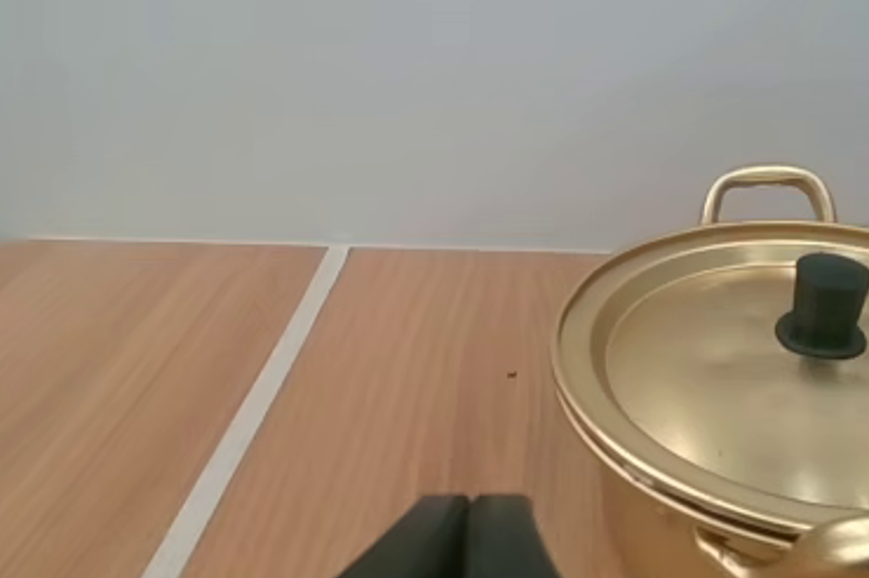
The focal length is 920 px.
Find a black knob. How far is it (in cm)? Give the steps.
Pixel: (827, 301)
Opposite edges: (818, 357), (829, 252)
Span in pixels = √((829 - 818)² + (357 - 252)²) = 106 px
Physical span ≈ 3.2 cm
Depth = focal length · physical span / span in pixels = 920 · 3.2 / 106 = 27.8 cm
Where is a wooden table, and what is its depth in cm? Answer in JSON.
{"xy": [15, 428], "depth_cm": 36.0}
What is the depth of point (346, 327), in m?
0.432
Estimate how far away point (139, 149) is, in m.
0.481
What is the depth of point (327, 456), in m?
0.349
